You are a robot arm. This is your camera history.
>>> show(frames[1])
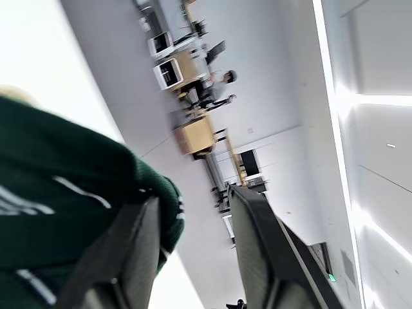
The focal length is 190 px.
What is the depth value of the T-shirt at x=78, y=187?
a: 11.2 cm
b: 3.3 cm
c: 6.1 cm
a
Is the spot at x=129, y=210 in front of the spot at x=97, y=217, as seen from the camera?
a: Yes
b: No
a
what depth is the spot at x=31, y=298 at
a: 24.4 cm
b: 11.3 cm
b
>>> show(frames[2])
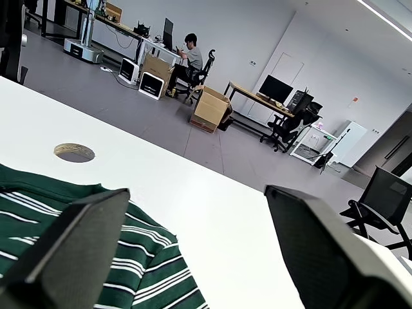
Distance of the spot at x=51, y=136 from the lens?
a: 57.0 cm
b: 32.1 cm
b
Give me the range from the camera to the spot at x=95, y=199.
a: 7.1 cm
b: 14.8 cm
a
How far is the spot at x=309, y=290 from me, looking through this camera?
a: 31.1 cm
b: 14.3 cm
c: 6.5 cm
c
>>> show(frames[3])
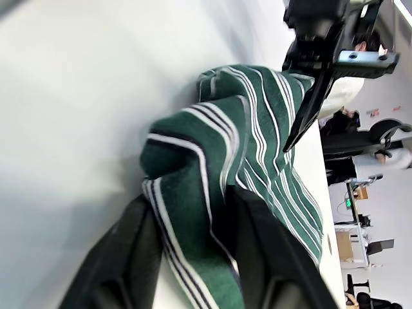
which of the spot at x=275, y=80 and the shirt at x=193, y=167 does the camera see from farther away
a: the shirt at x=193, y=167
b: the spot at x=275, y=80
b
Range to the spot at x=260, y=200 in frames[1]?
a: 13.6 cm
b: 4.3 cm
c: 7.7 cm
c
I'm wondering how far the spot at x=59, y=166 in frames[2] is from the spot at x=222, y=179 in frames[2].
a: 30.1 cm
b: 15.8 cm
a
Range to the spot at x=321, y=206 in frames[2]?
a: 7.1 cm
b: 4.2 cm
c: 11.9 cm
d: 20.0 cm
a
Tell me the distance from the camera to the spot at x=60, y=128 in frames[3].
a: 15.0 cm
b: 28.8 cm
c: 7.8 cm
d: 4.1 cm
c
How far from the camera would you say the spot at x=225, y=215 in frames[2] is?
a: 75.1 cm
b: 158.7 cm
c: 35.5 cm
c
